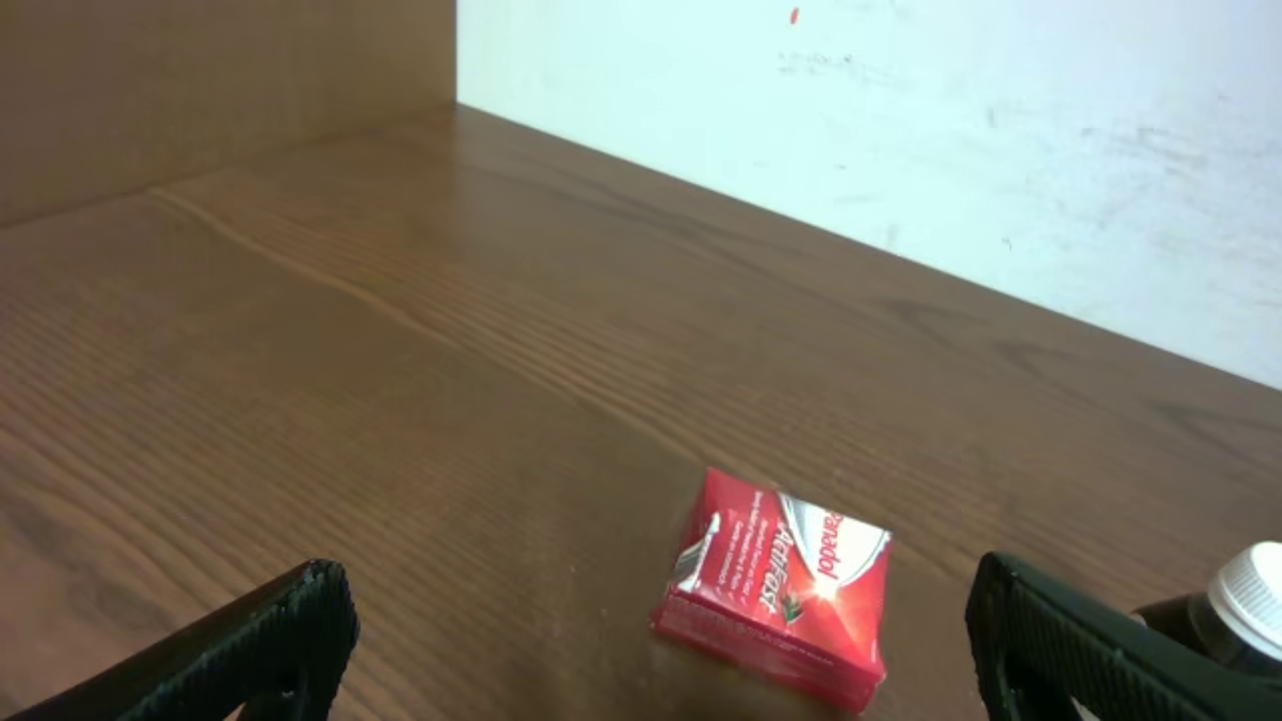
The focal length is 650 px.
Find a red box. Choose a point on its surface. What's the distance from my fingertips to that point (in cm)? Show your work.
Where the fingertips would meet: at (640, 591), depth ≈ 9.5 cm
Red box: at (776, 589), depth ≈ 24.8 cm
Ahead = object depth − fingertip depth = 24.8 − 9.5 = 15.3 cm
Right of the fingertips ≈ 5.0 cm
Down from the fingertips ≈ 5.4 cm
Total distance = √(ahead² + right² + down²) = √(15.3² + 5.0² + 5.4²) = 17.0 cm
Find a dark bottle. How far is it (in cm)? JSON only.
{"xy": [1226, 619], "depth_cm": 19.2}
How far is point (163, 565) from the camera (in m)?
0.253
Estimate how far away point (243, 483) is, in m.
0.288
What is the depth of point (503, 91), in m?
0.684
